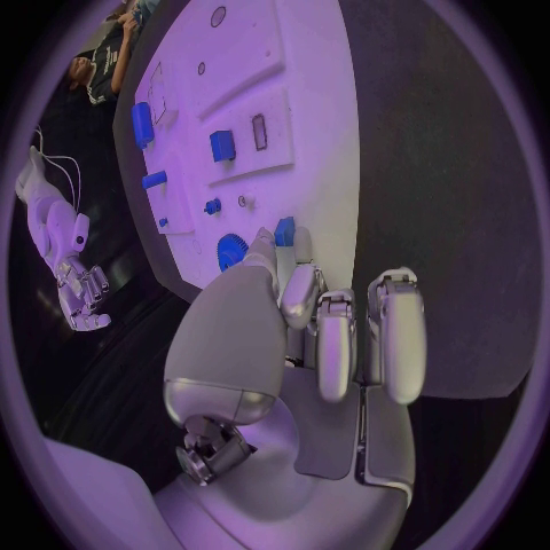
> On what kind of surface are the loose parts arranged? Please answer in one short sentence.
The parts are arranged on a white tabletop with a dark surround.
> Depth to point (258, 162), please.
130 mm
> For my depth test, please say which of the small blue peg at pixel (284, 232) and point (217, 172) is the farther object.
point (217, 172)
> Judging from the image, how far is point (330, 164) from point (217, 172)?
120 mm
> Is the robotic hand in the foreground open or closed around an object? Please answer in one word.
Closed
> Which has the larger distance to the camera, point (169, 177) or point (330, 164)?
point (169, 177)
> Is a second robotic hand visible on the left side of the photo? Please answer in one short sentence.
Yes, a second robotic hand is visible on the left side.
